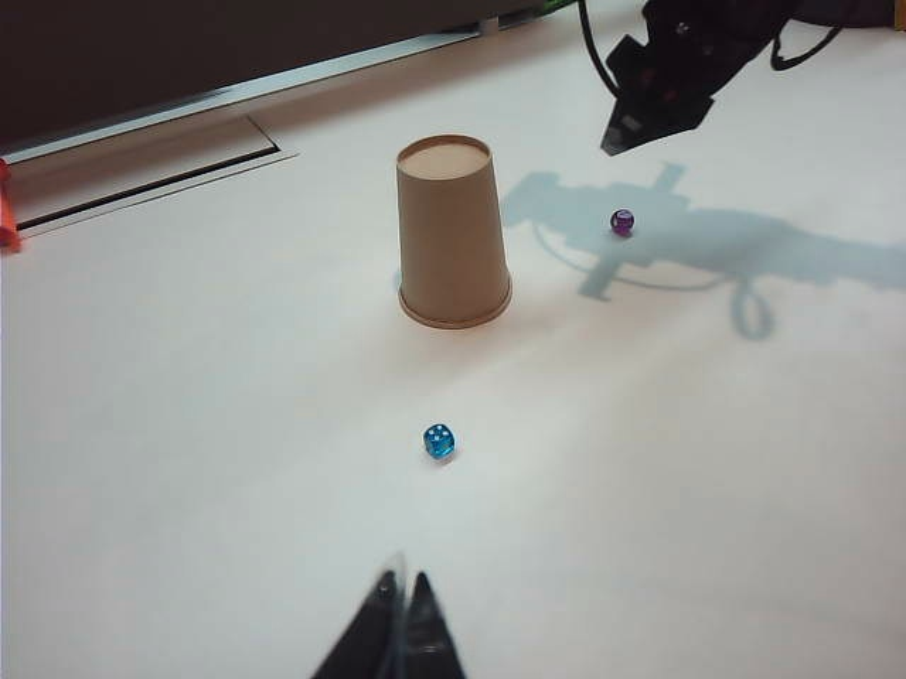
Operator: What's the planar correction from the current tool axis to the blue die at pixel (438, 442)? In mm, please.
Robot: 6 millimeters left and 114 millimeters down
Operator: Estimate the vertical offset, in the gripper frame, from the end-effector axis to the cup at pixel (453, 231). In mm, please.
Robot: 37 millimeters down
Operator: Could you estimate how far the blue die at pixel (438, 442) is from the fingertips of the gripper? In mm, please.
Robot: 216 millimeters
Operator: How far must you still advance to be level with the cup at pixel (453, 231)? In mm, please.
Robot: 270 millimeters
